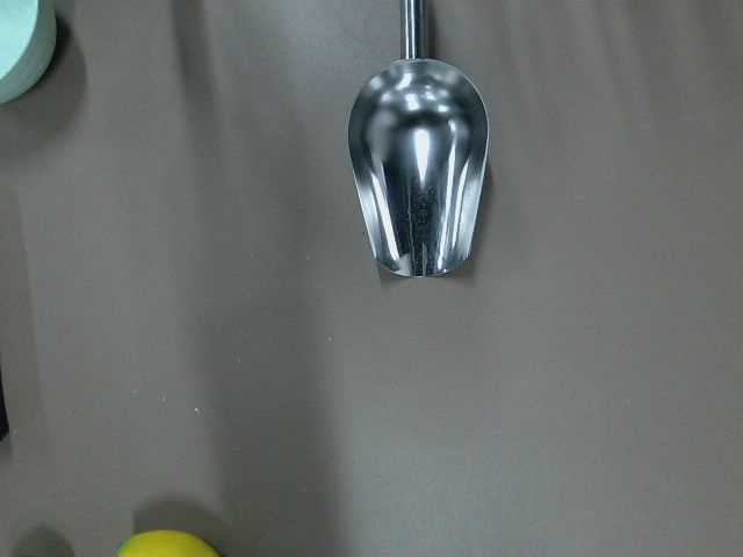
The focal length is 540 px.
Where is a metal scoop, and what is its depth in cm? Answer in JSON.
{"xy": [420, 197], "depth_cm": 37.5}
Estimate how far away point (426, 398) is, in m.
0.393
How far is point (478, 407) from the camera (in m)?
0.390
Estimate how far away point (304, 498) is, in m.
0.395
